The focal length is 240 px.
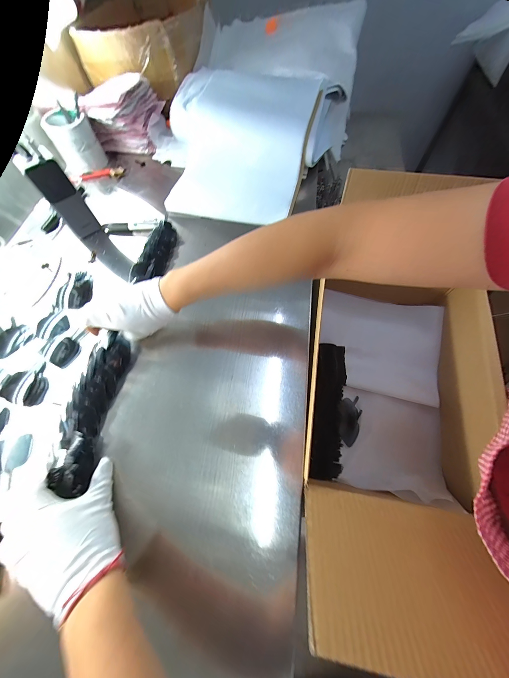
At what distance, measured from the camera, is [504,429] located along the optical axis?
22.2 cm

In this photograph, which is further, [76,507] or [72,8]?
[72,8]

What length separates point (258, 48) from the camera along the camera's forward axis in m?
0.71

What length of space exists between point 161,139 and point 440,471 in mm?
896

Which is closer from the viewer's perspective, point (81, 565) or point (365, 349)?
point (81, 565)

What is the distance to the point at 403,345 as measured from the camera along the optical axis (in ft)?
1.65

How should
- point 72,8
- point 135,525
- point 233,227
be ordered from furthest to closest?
1. point 72,8
2. point 233,227
3. point 135,525

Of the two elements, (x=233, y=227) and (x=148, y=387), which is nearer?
(x=148, y=387)

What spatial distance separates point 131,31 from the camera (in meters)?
0.52

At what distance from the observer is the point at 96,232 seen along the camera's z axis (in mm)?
491

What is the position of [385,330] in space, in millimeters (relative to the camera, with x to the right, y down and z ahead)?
(277, -17, 510)

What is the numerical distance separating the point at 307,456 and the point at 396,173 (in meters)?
0.43

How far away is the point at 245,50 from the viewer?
718 millimetres

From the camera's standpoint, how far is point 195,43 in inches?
22.96

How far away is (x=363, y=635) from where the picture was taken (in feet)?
0.61

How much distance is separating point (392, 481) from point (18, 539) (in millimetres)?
476

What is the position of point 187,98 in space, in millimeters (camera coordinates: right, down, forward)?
(-150, -540, 540)

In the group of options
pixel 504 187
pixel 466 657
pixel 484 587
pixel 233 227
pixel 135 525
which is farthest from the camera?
pixel 233 227

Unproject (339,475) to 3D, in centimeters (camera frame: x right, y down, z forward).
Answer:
(14.1, 22.7, 39.9)

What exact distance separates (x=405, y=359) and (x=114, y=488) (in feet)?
1.78

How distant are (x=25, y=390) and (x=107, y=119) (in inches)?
22.84

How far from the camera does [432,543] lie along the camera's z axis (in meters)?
0.25

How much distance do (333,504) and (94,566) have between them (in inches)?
9.59
